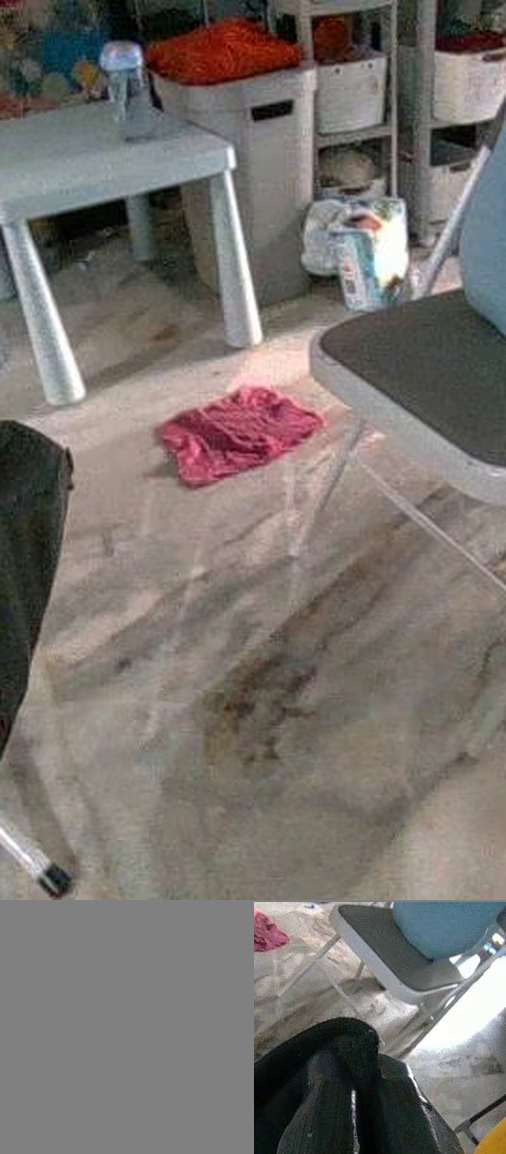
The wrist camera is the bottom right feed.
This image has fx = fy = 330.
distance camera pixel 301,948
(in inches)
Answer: Maybe 52.4 in.
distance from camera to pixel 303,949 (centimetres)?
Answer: I'd estimate 133.4 cm.
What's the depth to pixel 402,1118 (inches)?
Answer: I'd estimate 2.6 in.
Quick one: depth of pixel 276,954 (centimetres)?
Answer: Depth: 122.6 cm.
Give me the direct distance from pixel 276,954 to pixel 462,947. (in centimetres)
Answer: Looks like 68.6 cm.
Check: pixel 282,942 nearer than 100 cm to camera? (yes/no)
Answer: No
